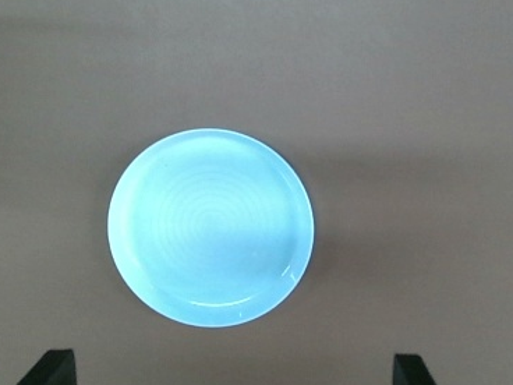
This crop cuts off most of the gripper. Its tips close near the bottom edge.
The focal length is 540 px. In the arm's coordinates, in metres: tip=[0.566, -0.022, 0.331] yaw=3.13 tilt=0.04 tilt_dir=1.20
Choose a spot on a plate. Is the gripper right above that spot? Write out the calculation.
Plate: at (211, 228)
Where the gripper would land: (264, 182)
Offset right in the picture ≈ -0.050 m
Offset up in the picture ≈ -0.043 m
Picture right, in the arm's axes = (cos(yaw), sin(yaw)) = (cos(3.13), sin(3.13)) = (-1.000, 0.012)
Picture up, in the arm's axes = (-sin(yaw), cos(yaw)) = (-0.012, -1.000)
Move = offset right · picture right + offset up · picture up = -0.050 · (-1.000, 0.012) + (-0.043) · (-0.012, -1.000) = (0.051, 0.042) m
Target = tip + move = (0.566, -0.022) + (0.051, 0.042) = (0.617, 0.020) m
Distance to move = √(0.051² + 0.042²) = 0.066 m
Lined up (within 0.02 m)? 0.066 ≥ 0.02, so no
